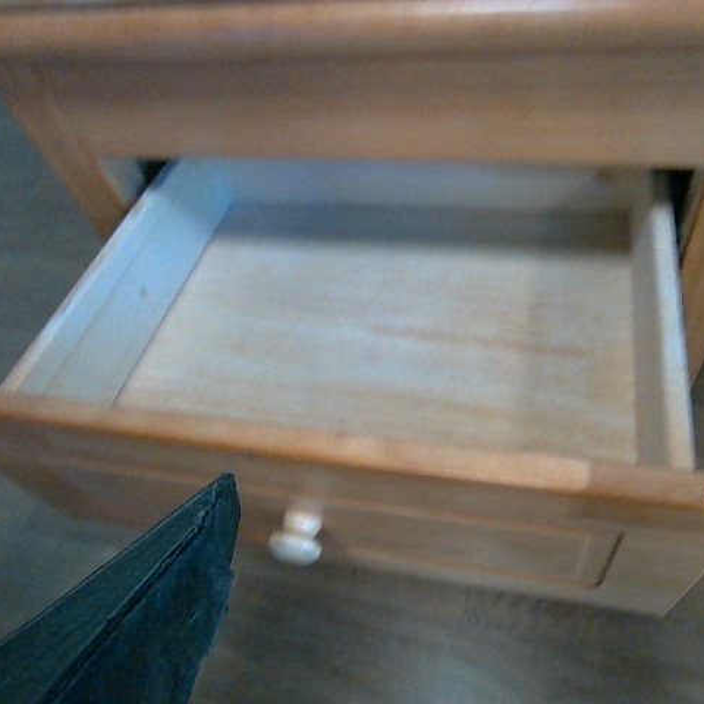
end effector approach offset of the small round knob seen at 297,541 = 11.8 cm
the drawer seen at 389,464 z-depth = 22.4 cm
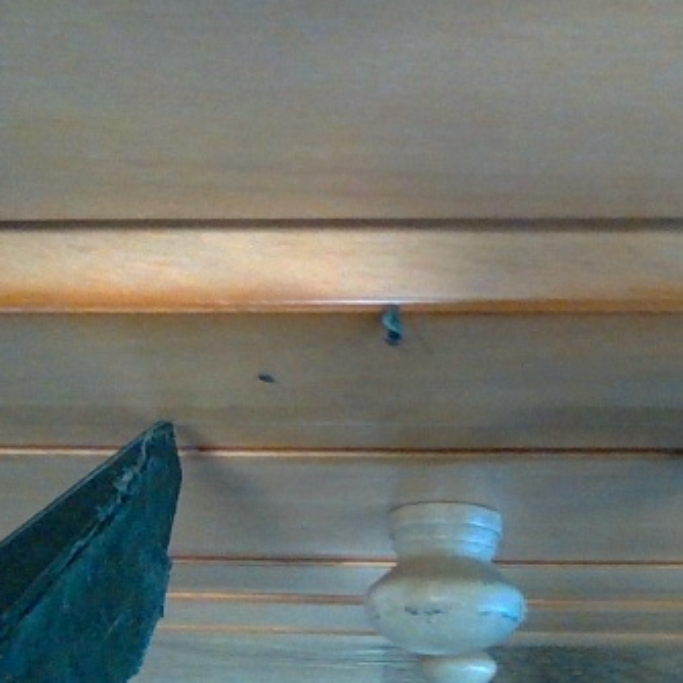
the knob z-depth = 11.1 cm
